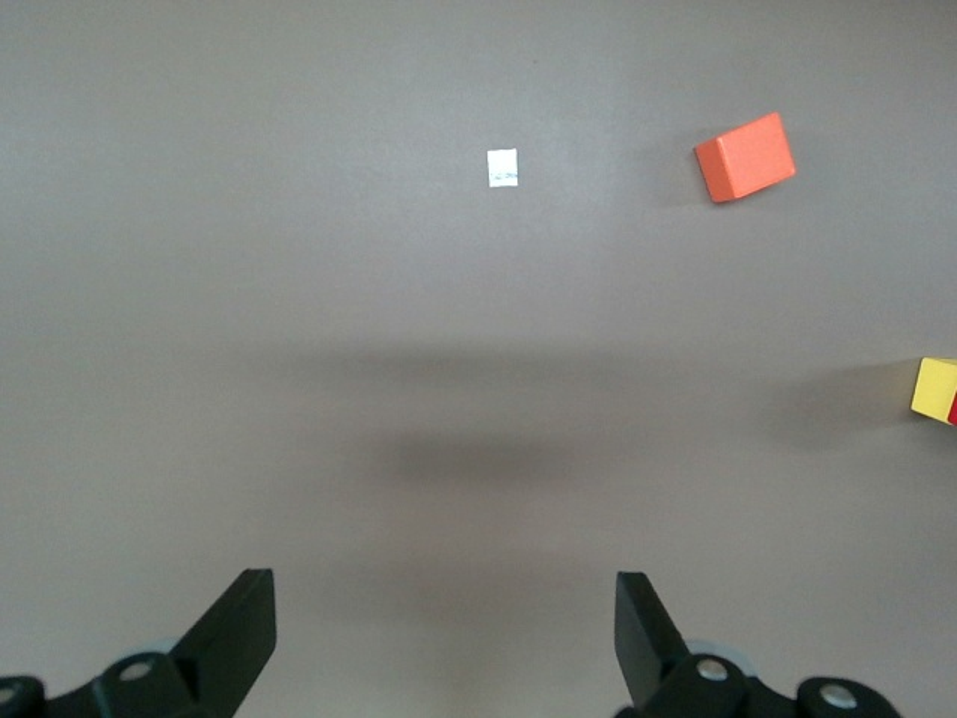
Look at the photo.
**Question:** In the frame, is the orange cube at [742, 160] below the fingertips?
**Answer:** no

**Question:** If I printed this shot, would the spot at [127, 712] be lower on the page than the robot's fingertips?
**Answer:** yes

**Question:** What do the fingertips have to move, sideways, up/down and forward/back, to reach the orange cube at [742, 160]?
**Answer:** right: 8.1 in, up: 7.6 in, forward: 11.5 in

